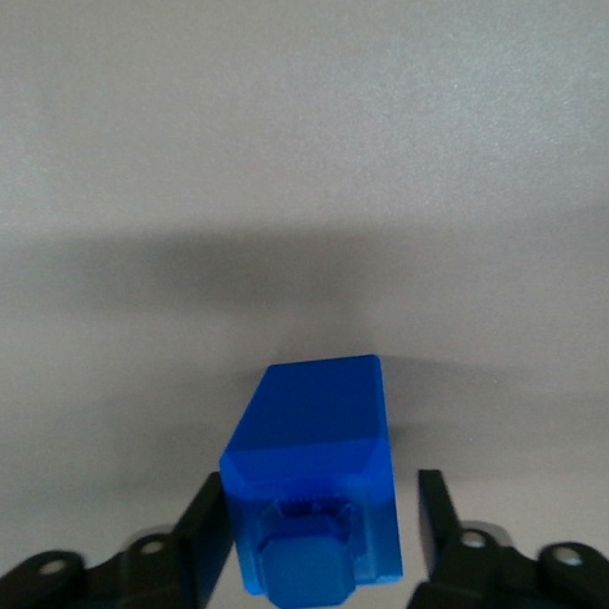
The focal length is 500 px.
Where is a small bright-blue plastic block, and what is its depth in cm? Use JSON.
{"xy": [305, 460], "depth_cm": 13.1}
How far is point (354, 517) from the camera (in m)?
0.128
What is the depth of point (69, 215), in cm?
18.3
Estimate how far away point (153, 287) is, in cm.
18.9
